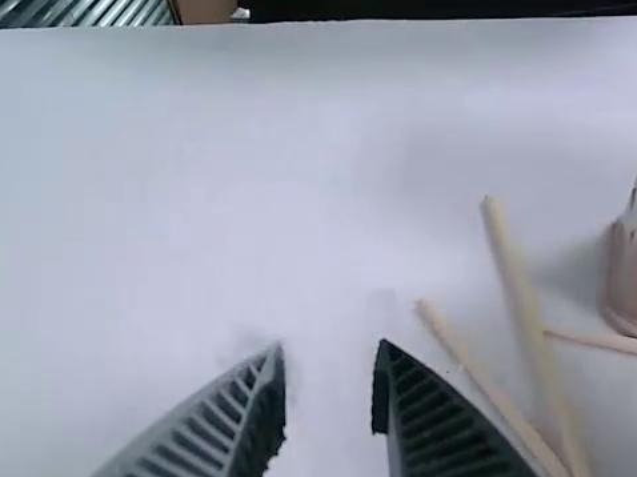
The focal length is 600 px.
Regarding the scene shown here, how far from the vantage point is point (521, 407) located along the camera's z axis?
8.62 inches

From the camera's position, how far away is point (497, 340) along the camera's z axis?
239 mm

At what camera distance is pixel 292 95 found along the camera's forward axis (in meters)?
0.37

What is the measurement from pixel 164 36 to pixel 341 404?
316 mm

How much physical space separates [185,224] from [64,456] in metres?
0.12

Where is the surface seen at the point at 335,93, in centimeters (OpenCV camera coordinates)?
(1.0, -8.7, 36.4)

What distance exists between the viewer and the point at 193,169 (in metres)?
0.33

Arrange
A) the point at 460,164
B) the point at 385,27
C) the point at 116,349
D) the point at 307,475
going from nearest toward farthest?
the point at 307,475, the point at 116,349, the point at 460,164, the point at 385,27

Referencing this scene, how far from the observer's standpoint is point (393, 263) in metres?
0.27

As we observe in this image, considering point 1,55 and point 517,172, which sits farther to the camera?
point 1,55

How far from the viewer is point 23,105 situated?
0.40m

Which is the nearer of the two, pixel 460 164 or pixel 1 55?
pixel 460 164

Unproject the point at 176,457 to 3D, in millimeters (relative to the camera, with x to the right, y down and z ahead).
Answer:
(-22, 35, 95)

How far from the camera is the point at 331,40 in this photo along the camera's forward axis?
0.41 meters

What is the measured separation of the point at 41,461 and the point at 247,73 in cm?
25.7

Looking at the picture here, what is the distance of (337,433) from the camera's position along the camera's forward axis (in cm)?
22.1

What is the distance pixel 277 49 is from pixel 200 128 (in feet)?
0.29

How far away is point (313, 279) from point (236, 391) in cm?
15.5

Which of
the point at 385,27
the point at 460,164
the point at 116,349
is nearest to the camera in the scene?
the point at 116,349

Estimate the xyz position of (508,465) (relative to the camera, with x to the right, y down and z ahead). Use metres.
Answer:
(0.030, 0.035, 0.093)

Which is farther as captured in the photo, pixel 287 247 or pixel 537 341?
pixel 287 247

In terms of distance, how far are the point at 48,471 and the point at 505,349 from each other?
17.9 cm

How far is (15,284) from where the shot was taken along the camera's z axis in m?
0.29
